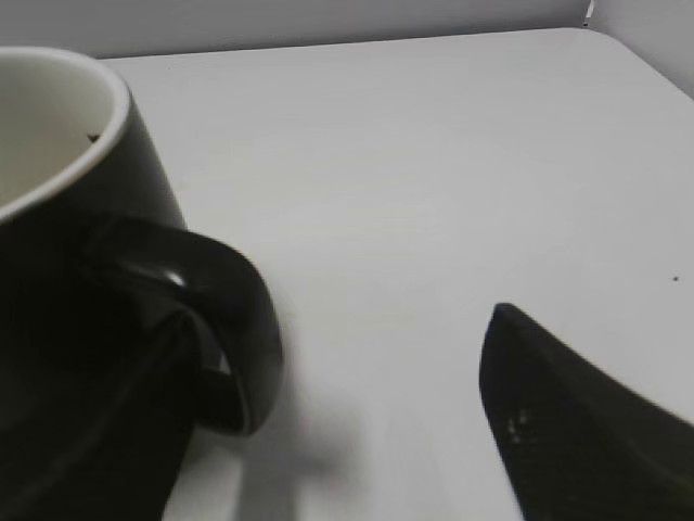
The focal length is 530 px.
1. Is the black mug less than 31 mm away from the gripper tips or not?
No.
2. How far must the fingertips go to be at the mug handle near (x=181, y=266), in millimeters?
46
